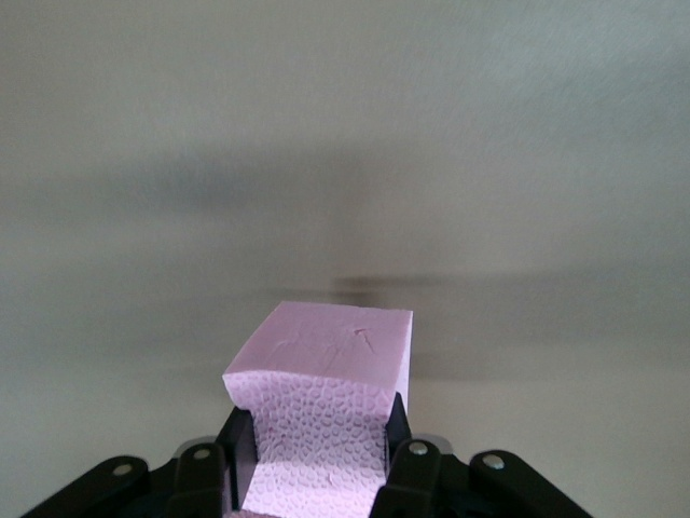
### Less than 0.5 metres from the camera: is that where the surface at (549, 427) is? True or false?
True

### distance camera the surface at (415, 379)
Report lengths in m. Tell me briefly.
From the lens, the surface at (415, 379) is about 0.235 metres away.

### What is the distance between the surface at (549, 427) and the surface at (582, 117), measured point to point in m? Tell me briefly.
A string stretched from the surface at (549, 427) to the surface at (582, 117) would measure 0.167 metres.

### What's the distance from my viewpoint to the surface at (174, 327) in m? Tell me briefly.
The surface at (174, 327) sits 0.245 metres from the camera.

